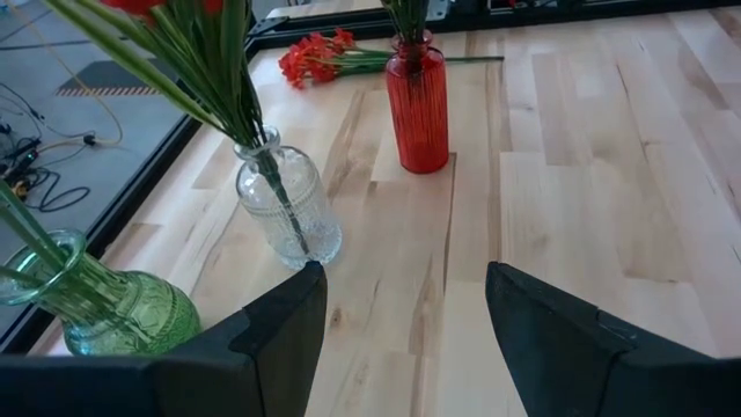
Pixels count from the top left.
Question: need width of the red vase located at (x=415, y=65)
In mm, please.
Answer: about 50 millimeters

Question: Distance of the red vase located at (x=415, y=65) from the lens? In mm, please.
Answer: about 312 millimeters

